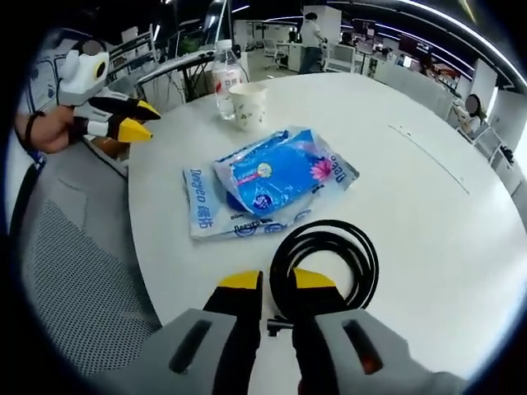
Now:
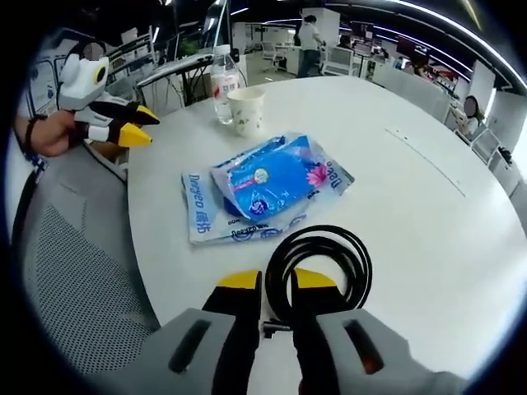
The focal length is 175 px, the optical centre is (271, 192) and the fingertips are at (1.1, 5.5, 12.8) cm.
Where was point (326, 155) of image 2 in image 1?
[330, 149]
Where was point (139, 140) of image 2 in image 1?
[139, 135]
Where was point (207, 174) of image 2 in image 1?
[209, 169]
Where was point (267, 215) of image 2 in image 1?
[271, 209]
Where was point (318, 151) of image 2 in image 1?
[322, 145]
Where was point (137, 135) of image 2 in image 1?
[137, 130]
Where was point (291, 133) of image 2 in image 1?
[294, 127]
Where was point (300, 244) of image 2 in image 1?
[305, 240]
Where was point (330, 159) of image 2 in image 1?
[334, 153]
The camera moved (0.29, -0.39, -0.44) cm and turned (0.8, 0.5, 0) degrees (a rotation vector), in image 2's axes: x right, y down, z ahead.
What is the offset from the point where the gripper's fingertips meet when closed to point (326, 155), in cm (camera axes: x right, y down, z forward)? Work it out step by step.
Match in image 1: (330, 149)
Lens distortion: small
With the camera's turn undone = (330, 149) rotated by (-0.8, -0.5, 0) degrees = (328, 152)
Disparity in y = 152 − 155 = -3 px, too small to triangulate
Depth ≈ 24.0 cm
Right of the camera ≈ 8.0 cm
Down from the camera ≈ -5.5 cm
Offset = (right, down, depth) − fingertips = (8.0, -5.5, 24.0) − (1.1, 5.5, 12.8) = (6.9, -11.0, 11.2) cm
Would the fingertips close on that exact spot? no
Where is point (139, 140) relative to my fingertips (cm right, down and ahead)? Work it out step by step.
Match in image 1: (139, 135)
Lens distortion: too large to triangulate
Depth ≈ 17.2 cm
Right of the camera ≈ -17.2 cm
Down from the camera ≈ -6.8 cm
Offset = (right, down, depth) − fingertips = (-17.2, -6.8, 17.2) − (1.1, 5.5, 12.8) = (-18.3, -12.3, 4.4) cm
Would the fingertips close on that exact spot? no
